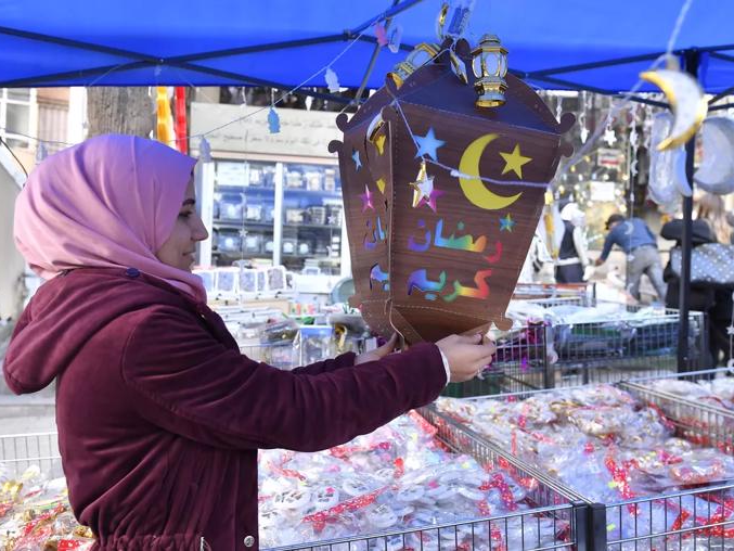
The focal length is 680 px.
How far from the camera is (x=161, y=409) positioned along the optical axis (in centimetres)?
102

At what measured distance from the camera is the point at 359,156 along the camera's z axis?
1514mm

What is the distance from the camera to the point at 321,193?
9.22m

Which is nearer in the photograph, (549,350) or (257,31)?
(257,31)

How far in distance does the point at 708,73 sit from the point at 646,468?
2911 mm

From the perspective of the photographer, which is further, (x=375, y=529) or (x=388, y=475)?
(x=388, y=475)

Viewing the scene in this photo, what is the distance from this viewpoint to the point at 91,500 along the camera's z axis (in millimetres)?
1118

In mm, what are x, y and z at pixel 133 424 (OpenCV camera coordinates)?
(-358, 230, 1054)

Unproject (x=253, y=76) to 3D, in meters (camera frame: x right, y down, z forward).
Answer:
(-0.62, -1.08, 3.69)

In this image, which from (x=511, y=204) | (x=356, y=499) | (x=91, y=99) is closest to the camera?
(x=511, y=204)

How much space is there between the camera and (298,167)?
9137 mm

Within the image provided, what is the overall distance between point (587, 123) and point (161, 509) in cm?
1349

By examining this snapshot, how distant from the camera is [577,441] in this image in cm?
232

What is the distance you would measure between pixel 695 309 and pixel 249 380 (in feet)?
15.5

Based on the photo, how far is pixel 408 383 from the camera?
3.74 ft

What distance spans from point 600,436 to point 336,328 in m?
1.58

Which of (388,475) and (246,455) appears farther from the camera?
(388,475)

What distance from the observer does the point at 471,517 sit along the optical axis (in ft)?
5.20

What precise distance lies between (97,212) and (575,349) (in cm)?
325

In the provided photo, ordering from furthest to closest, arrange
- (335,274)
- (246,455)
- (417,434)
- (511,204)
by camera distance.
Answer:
(335,274) > (417,434) > (511,204) > (246,455)

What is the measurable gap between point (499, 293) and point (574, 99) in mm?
12981

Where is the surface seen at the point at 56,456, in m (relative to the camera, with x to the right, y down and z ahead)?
(-1.08, 0.63, 2.39)

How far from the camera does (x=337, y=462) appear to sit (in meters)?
2.09
